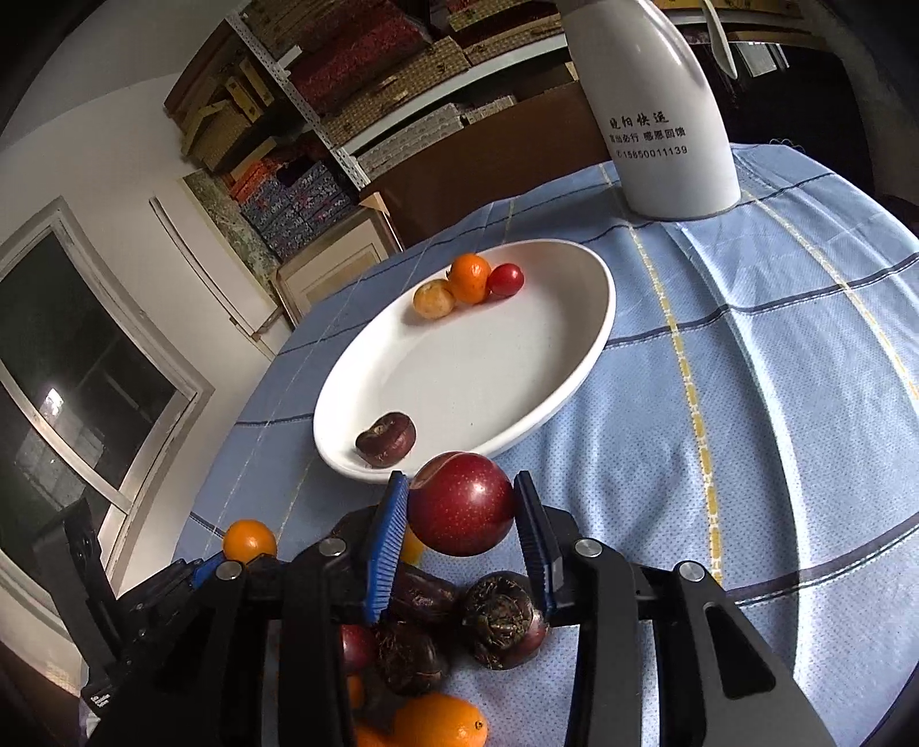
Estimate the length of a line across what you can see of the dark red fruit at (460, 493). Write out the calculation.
Real size ≈ 3.7 cm
Edges: (460, 451), (460, 557)
Apparent size = 557 − 451 = 106 px
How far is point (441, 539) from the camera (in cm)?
11.0
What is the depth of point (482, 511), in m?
0.110
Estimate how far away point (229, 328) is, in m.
1.218
